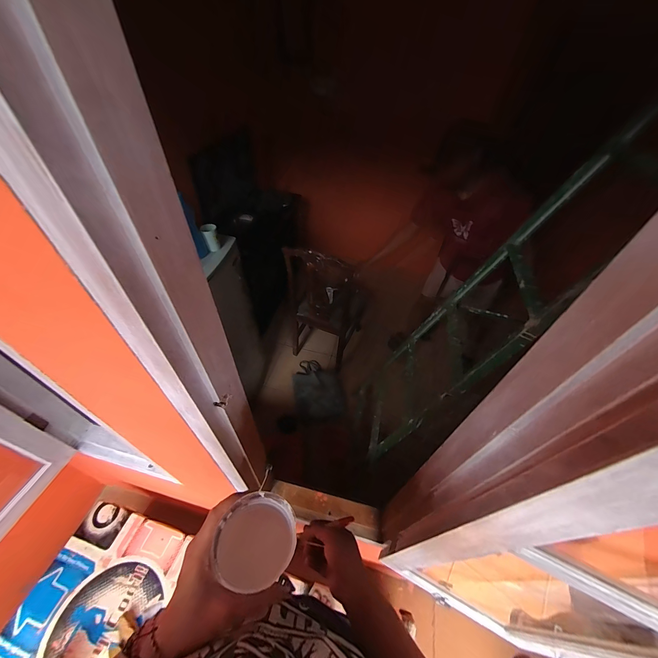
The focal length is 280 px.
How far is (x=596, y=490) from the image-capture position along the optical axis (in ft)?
0.680

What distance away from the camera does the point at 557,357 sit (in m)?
0.258

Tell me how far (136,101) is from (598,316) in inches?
15.67

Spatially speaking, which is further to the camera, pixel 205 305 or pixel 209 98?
pixel 209 98

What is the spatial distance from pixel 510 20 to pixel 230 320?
1.583 m

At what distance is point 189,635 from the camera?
0.275 meters

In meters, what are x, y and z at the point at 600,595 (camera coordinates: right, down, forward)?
(0.310, 0.304, 0.320)

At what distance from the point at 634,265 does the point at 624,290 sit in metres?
0.018

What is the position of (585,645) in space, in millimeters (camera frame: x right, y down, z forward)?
(472, 583, 515)

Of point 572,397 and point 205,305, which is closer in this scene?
point 572,397

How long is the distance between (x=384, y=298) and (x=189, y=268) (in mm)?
1906

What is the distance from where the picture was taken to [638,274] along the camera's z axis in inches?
7.68

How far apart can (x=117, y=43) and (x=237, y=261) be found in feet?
3.907

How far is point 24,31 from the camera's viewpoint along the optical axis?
154mm

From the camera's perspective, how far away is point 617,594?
0.315 meters

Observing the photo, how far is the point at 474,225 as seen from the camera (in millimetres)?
1362

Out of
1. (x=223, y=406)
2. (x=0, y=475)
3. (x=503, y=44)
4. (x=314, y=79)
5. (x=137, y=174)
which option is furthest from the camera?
(x=314, y=79)

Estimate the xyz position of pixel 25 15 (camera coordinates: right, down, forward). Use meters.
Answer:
(-0.164, -0.169, 0.151)

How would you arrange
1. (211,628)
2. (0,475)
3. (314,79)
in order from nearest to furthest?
(211,628)
(0,475)
(314,79)

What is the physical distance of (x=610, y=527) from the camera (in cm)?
23.1

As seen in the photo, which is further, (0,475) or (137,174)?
(0,475)

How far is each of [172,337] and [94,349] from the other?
0.697m

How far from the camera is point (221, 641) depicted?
10.78 inches
